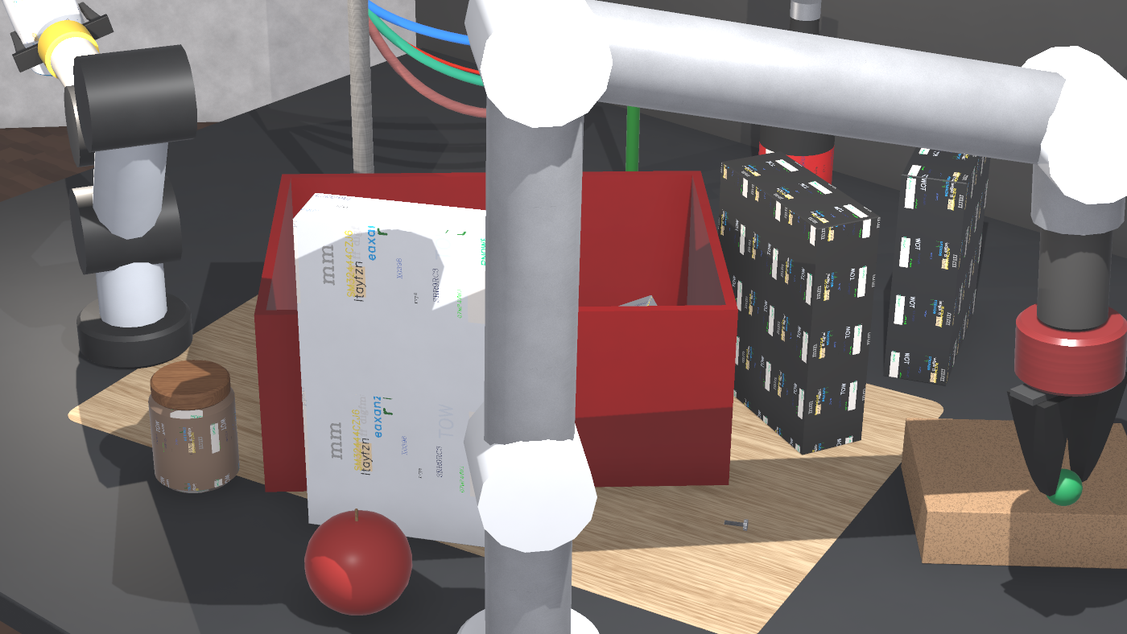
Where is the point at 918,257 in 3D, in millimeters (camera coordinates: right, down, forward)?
(329, -55, 1919)

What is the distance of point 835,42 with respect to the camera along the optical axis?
136.6cm

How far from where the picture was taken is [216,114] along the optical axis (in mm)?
4804

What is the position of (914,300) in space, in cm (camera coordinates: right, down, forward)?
(32.8, -1.5, 193.9)

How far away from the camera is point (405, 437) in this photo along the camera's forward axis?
1.678m

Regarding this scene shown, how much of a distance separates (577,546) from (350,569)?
0.220 meters

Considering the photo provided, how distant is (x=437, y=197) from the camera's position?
1.983 m

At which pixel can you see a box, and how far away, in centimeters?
(935, 262), 191.6 centimeters

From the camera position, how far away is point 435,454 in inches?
66.07

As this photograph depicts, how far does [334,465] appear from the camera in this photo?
67.15 inches

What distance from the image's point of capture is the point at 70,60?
2167 mm

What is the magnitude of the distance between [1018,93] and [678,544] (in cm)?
51.5

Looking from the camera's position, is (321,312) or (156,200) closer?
(321,312)

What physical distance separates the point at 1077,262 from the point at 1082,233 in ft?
0.084

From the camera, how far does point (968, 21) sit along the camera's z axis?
7.392 ft

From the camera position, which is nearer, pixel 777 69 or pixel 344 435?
pixel 777 69

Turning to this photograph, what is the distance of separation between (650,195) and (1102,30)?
53.5 cm
